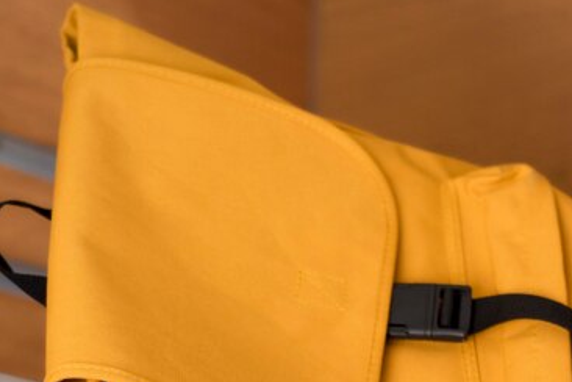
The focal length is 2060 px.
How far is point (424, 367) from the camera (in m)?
1.19
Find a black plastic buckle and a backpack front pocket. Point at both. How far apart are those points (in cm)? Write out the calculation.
Black plastic buckle: pixel (430, 312), depth ≈ 118.7 cm
Backpack front pocket: pixel (522, 345), depth ≈ 121.0 cm
Offset in the image plane ≈ 5.7 cm
Depth offset = 121.0 − 118.7 = 2.3 cm
Total distance = √(offset in the image plane² + depth offset²) = √(5.7² + 2.3²) = 6.1 cm
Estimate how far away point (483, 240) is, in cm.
124.3
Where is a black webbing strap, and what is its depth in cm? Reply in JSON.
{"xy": [507, 307], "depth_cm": 120.4}
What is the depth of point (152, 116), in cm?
112.3
